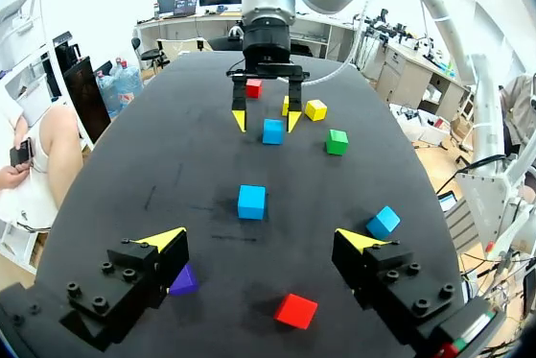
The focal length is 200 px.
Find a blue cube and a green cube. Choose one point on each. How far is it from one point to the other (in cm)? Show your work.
Blue cube: at (251, 201), depth ≈ 22.9 cm
Green cube: at (337, 139), depth ≈ 31.4 cm
Gap in the image plane ≈ 15.8 cm
Depth gap = 31.4 - 22.9 = 8.5 cm
Straight-line distance = √(gap in the image plane² + depth gap²) = √(15.8² + 8.5²) = 17.9 cm
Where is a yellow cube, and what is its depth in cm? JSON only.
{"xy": [314, 107], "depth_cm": 37.6}
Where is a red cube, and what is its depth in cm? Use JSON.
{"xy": [295, 311], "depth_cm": 14.5}
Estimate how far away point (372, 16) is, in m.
1.795
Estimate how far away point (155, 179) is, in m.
0.275
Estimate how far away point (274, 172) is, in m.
0.299
